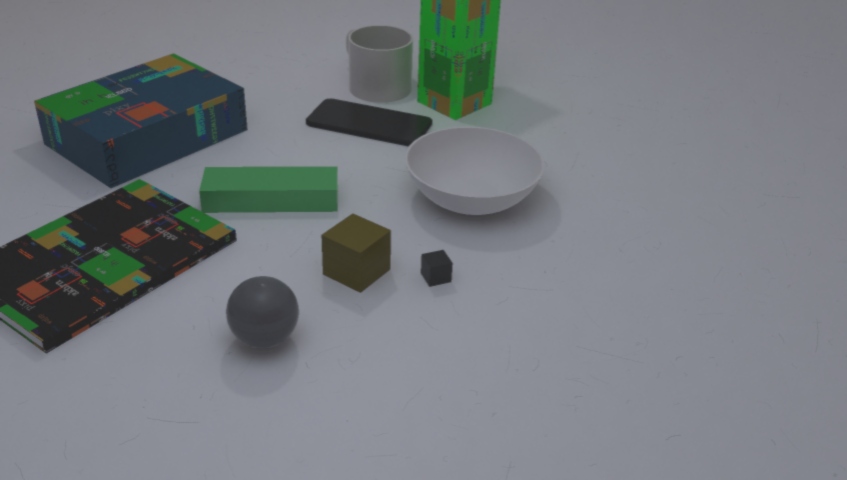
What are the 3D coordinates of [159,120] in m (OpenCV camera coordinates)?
(-0.313, -0.141, 1.081)

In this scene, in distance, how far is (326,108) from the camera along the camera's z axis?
1.24m

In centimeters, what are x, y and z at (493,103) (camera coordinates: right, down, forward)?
(9.9, -19.2, 128.4)

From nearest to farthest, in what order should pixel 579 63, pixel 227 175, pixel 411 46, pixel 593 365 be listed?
pixel 593 365
pixel 227 175
pixel 411 46
pixel 579 63

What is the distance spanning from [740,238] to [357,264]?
44.2 cm

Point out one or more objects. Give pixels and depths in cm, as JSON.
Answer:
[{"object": "block", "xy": [269, 189], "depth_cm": 102.4}, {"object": "mug", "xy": [380, 66], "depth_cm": 124.2}]

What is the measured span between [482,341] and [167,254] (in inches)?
13.35

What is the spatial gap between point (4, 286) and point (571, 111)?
29.84 inches

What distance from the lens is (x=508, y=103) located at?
50.61 inches

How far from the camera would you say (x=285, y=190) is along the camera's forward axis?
102.4 cm

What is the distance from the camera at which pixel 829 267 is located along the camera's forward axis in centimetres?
99.0

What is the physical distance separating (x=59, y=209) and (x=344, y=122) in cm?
37.3

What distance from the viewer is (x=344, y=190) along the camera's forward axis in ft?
3.55

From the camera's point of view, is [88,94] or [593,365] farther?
[88,94]

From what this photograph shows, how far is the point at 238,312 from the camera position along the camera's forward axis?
815 millimetres

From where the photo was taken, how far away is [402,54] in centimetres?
124.5

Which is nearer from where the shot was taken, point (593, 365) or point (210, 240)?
point (593, 365)

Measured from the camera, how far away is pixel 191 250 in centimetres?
95.0
